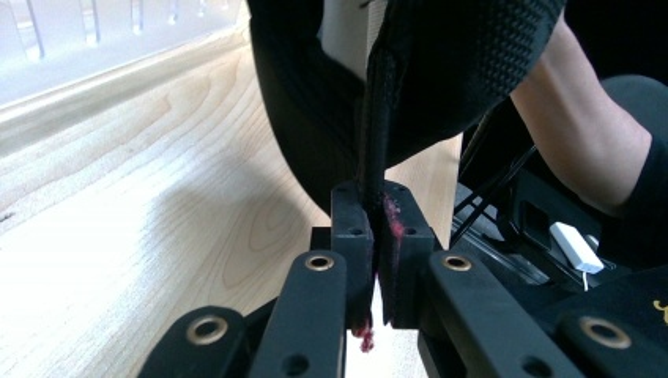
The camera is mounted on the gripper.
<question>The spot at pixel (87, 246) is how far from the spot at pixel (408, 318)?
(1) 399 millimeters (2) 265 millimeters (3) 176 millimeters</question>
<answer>3</answer>
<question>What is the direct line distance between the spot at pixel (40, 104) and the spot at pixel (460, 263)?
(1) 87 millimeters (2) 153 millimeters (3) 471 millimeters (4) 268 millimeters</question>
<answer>4</answer>
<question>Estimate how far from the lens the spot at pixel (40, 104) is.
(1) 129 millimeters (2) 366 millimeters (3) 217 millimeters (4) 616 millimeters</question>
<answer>3</answer>
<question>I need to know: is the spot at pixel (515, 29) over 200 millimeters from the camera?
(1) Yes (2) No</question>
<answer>2</answer>
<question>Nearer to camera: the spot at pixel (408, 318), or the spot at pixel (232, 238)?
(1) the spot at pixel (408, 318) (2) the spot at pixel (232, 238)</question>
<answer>1</answer>
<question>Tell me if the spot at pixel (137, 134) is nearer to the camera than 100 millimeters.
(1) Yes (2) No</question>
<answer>2</answer>
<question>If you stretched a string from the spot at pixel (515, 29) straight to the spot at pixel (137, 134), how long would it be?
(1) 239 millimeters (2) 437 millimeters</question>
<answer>1</answer>
